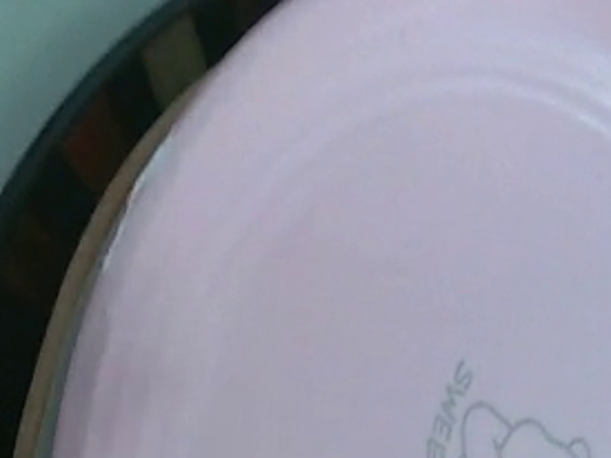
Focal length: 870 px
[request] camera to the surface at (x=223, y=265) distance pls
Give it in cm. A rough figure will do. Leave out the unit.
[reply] 13
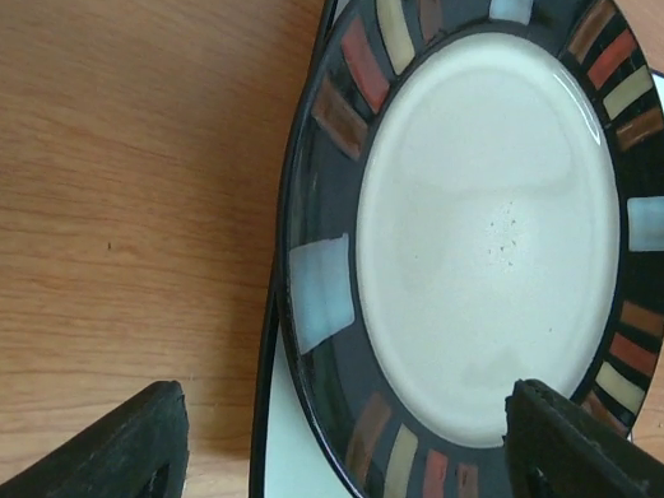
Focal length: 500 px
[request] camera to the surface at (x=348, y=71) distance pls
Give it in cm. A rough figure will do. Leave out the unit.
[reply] 13
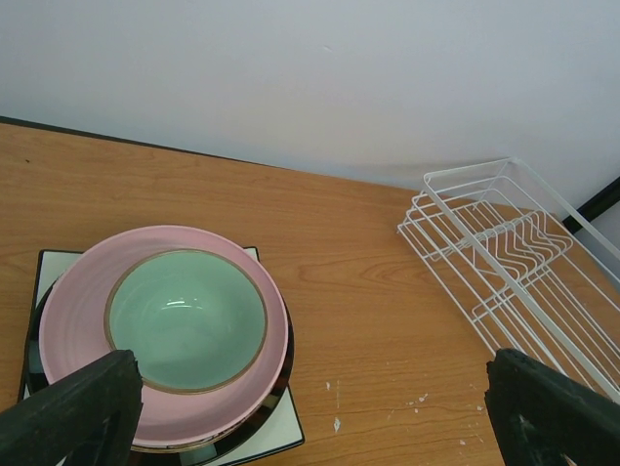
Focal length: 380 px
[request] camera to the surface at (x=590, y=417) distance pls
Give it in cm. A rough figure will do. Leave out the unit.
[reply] 6
